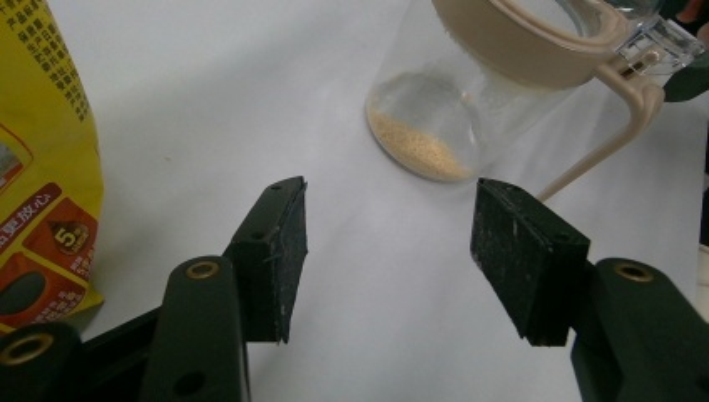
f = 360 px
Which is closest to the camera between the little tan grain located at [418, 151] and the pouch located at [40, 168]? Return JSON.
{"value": "pouch"}
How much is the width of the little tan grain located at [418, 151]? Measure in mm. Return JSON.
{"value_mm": 19}
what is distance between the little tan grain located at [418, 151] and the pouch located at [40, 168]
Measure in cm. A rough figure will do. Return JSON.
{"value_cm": 15}
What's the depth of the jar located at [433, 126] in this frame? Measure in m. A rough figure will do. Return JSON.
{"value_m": 0.17}
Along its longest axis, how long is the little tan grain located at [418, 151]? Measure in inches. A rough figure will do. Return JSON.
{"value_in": 2}
